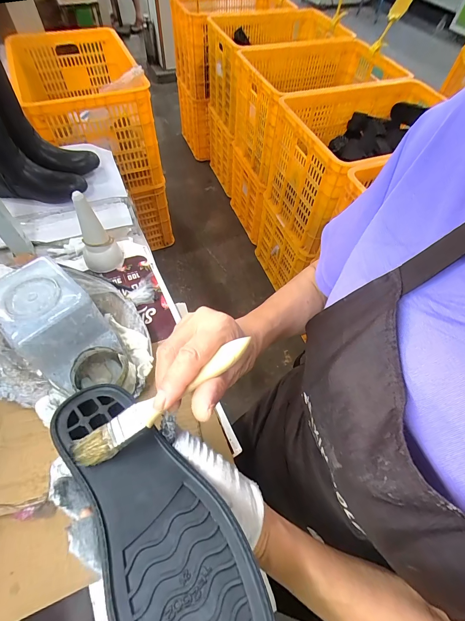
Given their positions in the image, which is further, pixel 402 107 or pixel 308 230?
pixel 402 107

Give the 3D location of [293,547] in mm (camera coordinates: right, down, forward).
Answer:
(49, 189, 235)

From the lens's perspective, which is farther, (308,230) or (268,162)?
(268,162)

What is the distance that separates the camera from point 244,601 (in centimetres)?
16.8

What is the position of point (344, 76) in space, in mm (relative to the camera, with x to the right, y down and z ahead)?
(545, -1142, 1436)

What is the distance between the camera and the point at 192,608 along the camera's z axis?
6.46 inches

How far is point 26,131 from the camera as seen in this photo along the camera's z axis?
2.043 feet

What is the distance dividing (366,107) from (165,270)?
1.132 meters

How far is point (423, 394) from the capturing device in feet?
0.657

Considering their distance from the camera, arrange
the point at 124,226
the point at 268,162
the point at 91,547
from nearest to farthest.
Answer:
1. the point at 91,547
2. the point at 124,226
3. the point at 268,162

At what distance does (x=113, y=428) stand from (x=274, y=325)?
189 millimetres

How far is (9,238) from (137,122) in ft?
2.631

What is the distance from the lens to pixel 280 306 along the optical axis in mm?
354

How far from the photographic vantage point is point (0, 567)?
32.3cm

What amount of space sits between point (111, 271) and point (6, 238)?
183 mm

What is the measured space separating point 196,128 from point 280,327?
6.453 feet

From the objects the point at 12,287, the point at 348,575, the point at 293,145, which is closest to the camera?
the point at 348,575

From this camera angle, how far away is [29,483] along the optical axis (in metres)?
0.361

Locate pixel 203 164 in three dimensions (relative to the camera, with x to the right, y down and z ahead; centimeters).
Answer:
(-19.9, -99.9, 202.2)

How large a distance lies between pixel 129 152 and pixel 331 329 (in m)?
1.220

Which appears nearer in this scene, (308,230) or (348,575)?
(348,575)

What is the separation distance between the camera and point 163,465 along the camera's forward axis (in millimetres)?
219

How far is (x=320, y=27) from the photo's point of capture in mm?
1586
